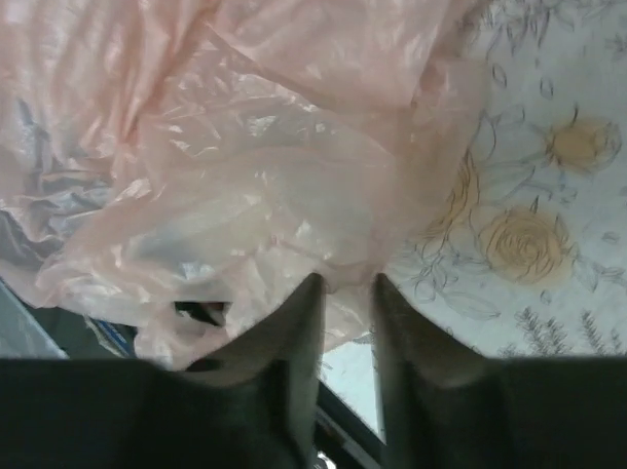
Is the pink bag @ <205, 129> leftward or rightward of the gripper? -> That's left.
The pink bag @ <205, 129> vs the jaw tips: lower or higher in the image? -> The pink bag @ <205, 129> is higher in the image.
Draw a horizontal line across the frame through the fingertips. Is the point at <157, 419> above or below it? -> In the frame, the point at <157, 419> is below the fingertips.
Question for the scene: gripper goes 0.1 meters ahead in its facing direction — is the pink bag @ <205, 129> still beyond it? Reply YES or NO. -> NO
